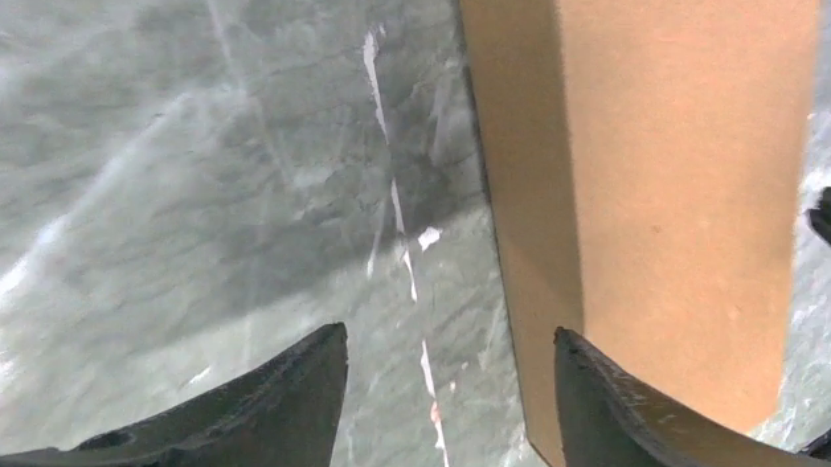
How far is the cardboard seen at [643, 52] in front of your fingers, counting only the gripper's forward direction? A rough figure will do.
Roughly 0.05 meters.

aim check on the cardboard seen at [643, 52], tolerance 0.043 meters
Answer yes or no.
No.

